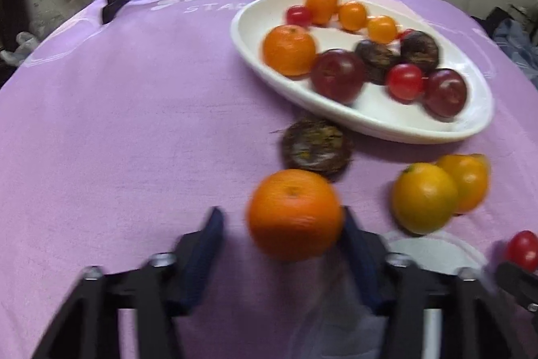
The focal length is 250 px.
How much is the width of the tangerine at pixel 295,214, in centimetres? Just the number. 4
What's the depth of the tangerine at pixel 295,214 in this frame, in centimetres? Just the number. 9
